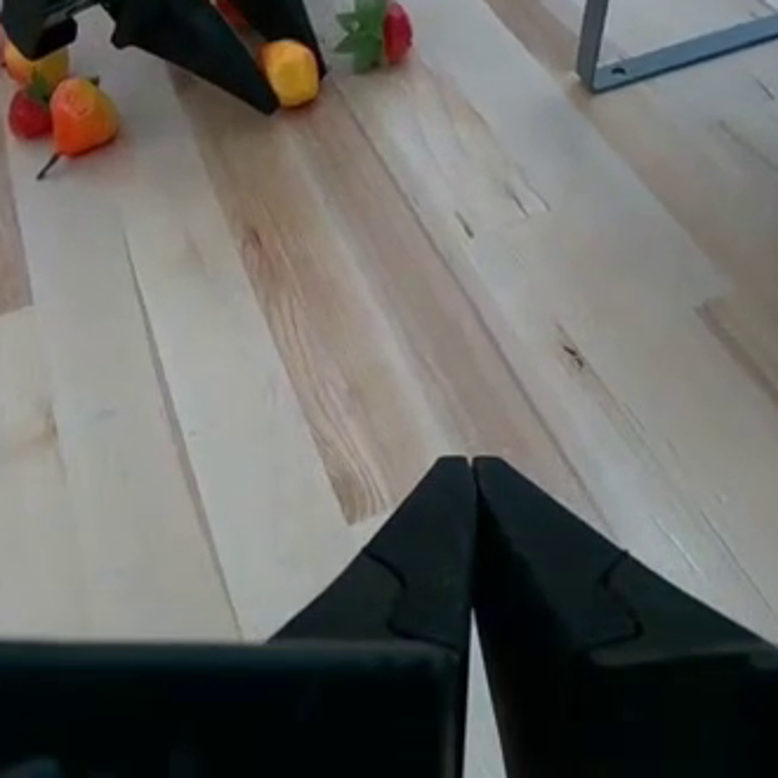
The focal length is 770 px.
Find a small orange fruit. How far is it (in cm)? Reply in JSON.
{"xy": [291, 69], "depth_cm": 36.7}
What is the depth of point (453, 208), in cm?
33.5
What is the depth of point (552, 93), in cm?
37.4
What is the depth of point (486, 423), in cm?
27.5
